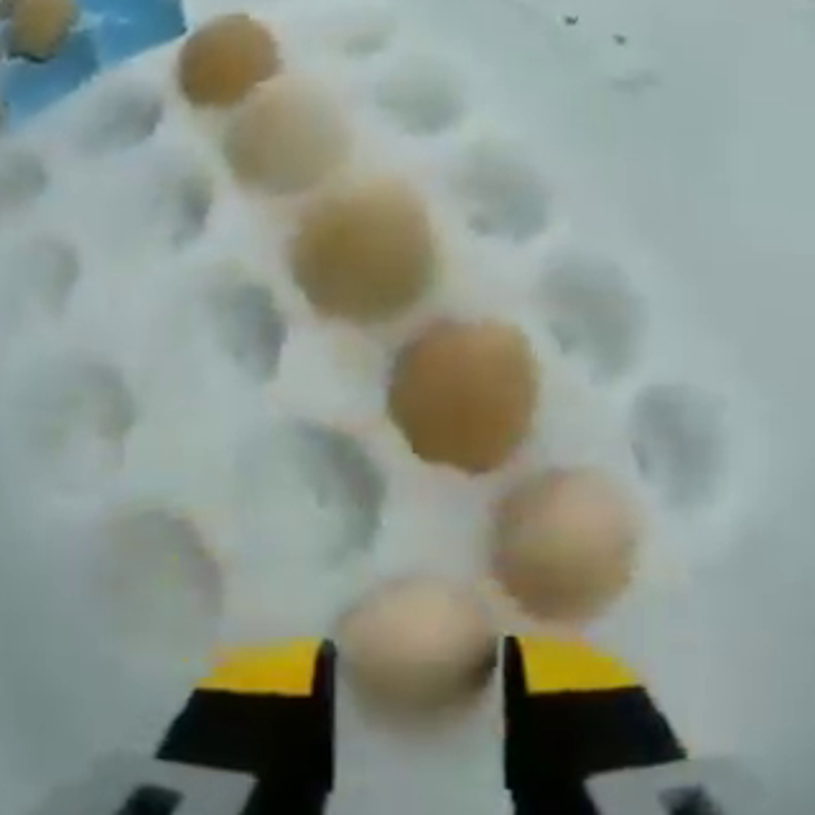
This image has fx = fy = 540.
If this photo were flipped top-to-bottom, would the brown egg seen at (x=467, y=378) be to the left or right of the smooth tan egg seen at (x=227, y=54)?
Right.

If the photo were rotated 180 degrees, which side of the brown egg seen at (x=467, y=378) would the smooth tan egg seen at (x=227, y=54) be on, left or right?
Right.

